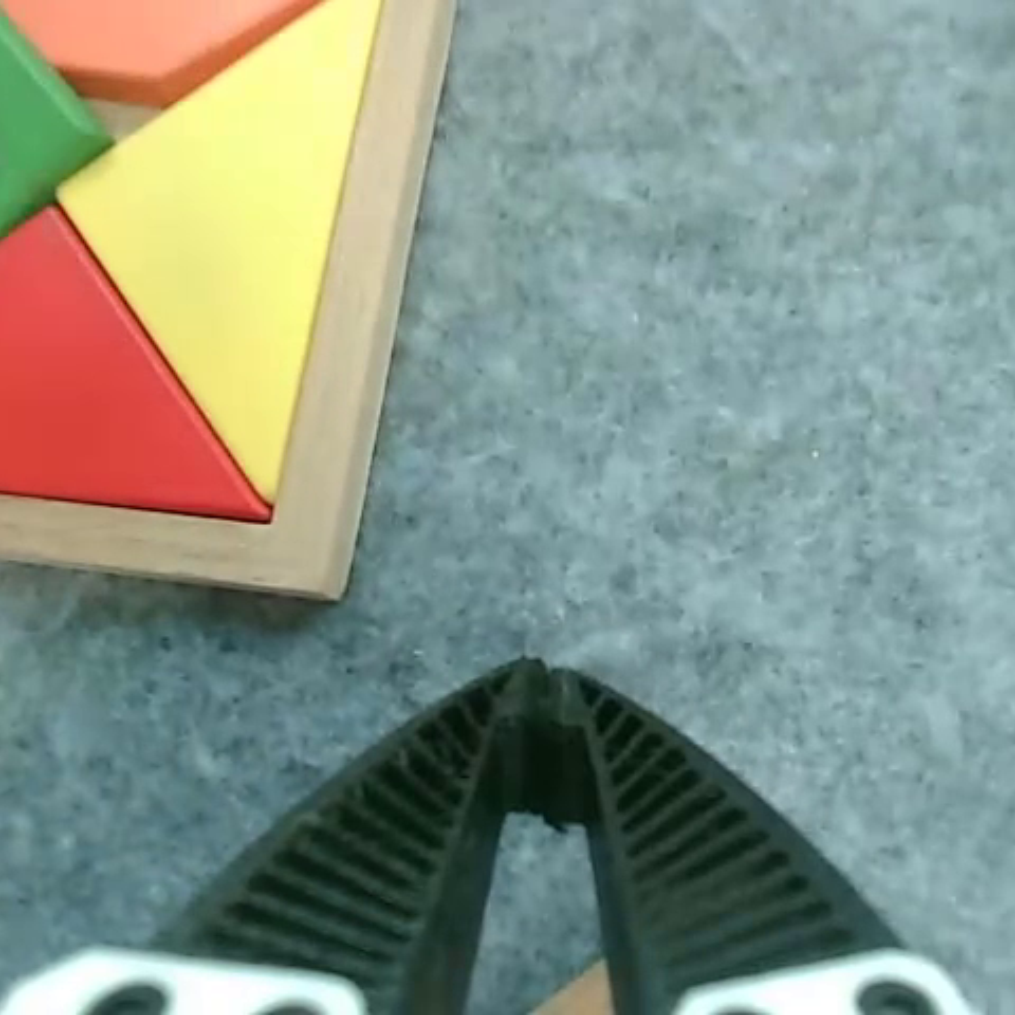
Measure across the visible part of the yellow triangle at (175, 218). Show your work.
Physical size ≈ 4.7 cm
Edge pixels: (59, 194), (326, 250)
Size in pixels = √((326 - 59)² + (250 - 194)²) = 273 px
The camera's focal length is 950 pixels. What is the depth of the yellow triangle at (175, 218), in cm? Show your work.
Distance = focal length · physical size / size in pixels = 950 · 4.7 / 273 = 16.4 cm
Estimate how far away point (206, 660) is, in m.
0.15
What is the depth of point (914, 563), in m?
0.14
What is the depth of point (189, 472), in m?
0.14
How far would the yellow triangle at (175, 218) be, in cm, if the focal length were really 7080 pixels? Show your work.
Distance = focal length · physical size / size in pixels = 7080 · 4.7 / 273 = 121.9 cm
